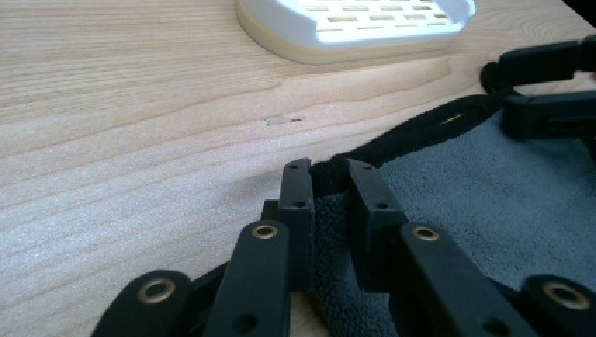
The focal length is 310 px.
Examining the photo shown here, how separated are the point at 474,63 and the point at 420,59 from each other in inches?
2.14

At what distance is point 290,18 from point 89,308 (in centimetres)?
12.9

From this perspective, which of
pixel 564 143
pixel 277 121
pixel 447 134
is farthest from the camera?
pixel 564 143

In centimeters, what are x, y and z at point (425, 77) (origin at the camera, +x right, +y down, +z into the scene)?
(7.9, -5.7, 18.9)

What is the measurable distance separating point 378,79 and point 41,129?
15.3 cm

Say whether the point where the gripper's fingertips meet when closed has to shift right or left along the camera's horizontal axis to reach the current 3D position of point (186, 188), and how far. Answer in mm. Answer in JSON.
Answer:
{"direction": "left", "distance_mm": 48}

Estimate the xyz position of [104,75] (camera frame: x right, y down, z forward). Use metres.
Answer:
(-0.073, -0.036, 0.115)

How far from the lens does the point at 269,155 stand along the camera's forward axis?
0.12 metres

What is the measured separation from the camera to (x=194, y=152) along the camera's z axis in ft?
0.36

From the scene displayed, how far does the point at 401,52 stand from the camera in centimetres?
18.9

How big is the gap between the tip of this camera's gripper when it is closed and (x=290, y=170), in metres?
0.02

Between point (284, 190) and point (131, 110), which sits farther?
point (131, 110)

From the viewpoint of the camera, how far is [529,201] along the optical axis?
149mm

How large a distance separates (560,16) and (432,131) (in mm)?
347

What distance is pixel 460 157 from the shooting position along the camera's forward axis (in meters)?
0.15

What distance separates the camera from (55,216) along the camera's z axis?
8.6cm

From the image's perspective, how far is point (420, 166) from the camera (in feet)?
0.44

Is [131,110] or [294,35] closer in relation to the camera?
[131,110]

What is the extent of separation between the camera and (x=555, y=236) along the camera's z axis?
0.447 ft

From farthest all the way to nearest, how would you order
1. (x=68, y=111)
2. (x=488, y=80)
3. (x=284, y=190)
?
(x=488, y=80) → (x=68, y=111) → (x=284, y=190)

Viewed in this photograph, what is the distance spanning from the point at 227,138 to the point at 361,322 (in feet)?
0.26

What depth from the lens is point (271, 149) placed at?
0.12m

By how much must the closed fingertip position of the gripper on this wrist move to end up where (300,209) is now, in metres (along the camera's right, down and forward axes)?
(-0.009, 0.002, -0.040)

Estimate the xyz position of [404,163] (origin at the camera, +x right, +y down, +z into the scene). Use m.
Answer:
(0.046, -0.002, 0.133)

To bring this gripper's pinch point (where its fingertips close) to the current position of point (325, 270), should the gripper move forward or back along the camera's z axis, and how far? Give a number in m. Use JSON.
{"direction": "back", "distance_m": 0.027}
